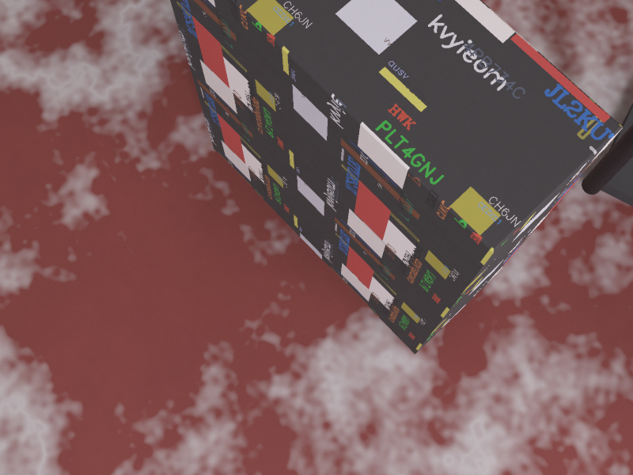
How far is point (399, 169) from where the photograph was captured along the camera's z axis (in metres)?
0.280

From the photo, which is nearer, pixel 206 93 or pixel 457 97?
pixel 457 97

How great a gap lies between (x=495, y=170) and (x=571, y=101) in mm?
34

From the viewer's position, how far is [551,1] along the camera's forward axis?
1.739 ft

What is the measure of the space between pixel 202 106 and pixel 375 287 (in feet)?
0.409

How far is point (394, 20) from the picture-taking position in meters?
0.287

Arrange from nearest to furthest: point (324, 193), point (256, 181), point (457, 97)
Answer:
point (457, 97) → point (324, 193) → point (256, 181)

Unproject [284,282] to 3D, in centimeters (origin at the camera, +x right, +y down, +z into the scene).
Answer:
(-1.7, 2.4, 48.3)

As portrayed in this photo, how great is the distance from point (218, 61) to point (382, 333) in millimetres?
186

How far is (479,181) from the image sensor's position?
0.272 meters

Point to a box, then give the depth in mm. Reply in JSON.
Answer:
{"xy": [393, 138], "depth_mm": 276}

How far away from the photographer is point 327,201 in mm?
382

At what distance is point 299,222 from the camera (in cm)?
46.1

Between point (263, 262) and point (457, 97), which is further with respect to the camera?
point (263, 262)

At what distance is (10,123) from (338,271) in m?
0.207

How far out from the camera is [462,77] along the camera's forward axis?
28.2 cm

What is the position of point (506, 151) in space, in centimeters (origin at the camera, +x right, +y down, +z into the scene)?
(5.9, -2.7, 27.5)

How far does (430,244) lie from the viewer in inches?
12.24
